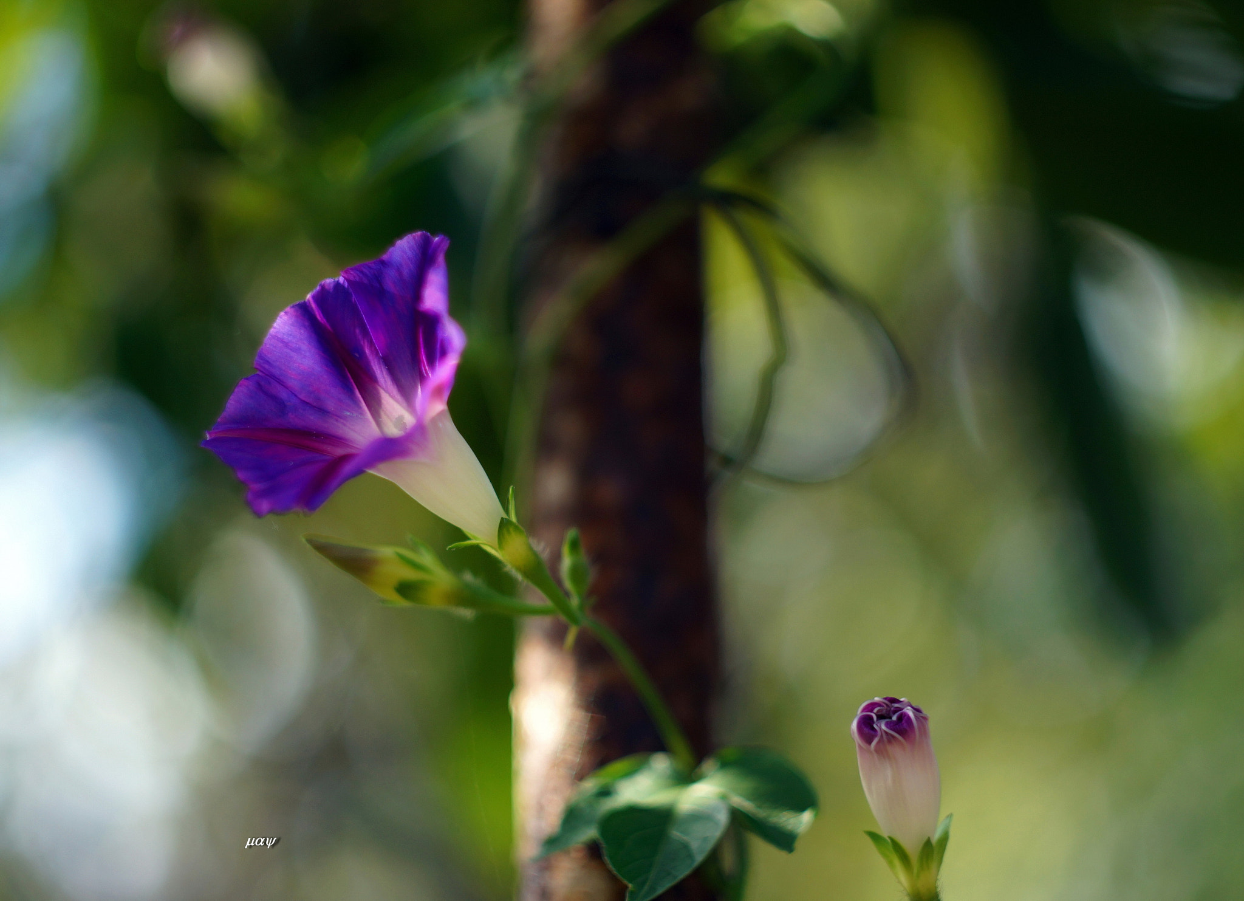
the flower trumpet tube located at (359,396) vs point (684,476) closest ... the flower trumpet tube located at (359,396)
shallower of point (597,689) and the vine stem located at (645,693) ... the vine stem located at (645,693)
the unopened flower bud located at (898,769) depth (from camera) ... 18.4 centimetres
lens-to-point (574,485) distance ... 27.1 centimetres
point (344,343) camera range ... 19.9 centimetres
